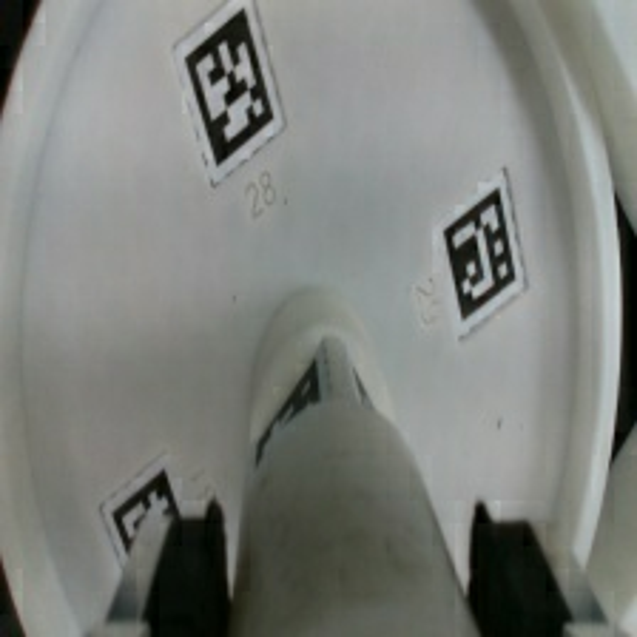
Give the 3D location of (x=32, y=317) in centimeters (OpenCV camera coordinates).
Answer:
(-9.3, 0.1, 14.5)

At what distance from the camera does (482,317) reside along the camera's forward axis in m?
0.161

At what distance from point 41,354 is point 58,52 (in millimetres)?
55

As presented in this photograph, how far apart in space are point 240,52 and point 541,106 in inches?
3.93

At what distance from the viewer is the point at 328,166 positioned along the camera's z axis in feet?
0.487

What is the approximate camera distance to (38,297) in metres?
0.144

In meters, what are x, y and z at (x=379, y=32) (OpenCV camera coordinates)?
(0.018, -0.051, 0.144)

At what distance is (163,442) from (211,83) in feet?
0.230

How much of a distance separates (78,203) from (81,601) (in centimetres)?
7.9

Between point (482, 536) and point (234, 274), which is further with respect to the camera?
point (234, 274)

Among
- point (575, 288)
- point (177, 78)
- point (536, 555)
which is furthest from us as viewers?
point (575, 288)

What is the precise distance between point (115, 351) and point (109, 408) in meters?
0.012

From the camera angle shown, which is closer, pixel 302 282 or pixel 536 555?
pixel 536 555

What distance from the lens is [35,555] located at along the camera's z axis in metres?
0.154

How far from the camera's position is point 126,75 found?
5.44 inches

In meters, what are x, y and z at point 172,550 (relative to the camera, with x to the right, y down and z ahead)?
(-0.026, 0.023, 0.079)

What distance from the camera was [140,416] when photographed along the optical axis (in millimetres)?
154

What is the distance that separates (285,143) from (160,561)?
90 millimetres

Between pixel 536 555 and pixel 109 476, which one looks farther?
pixel 109 476

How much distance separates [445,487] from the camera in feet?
0.553

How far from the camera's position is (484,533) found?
8.2cm

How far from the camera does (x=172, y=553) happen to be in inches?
3.07

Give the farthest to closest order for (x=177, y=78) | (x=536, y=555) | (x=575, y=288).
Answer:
(x=575, y=288)
(x=177, y=78)
(x=536, y=555)
